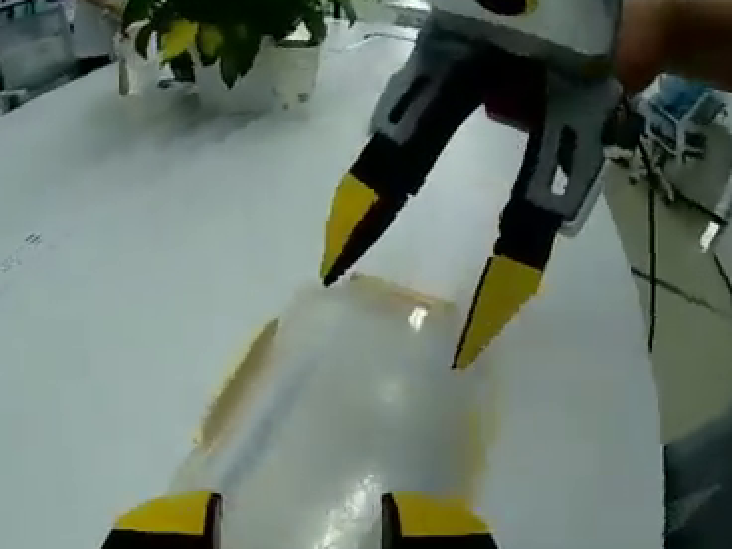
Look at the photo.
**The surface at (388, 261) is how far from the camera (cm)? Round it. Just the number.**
36

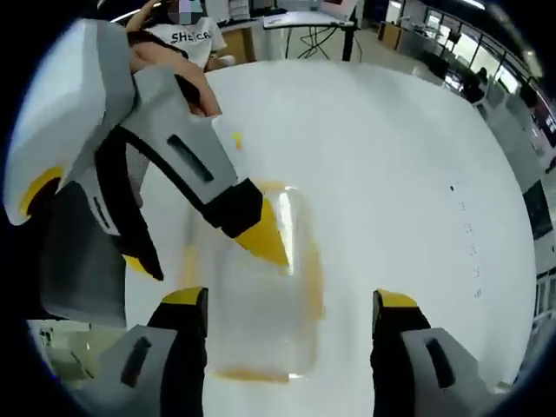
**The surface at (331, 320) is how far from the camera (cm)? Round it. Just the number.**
18

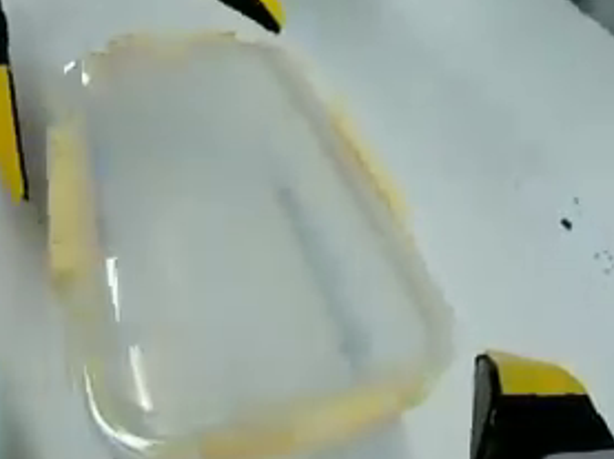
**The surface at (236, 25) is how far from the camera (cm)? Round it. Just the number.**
37

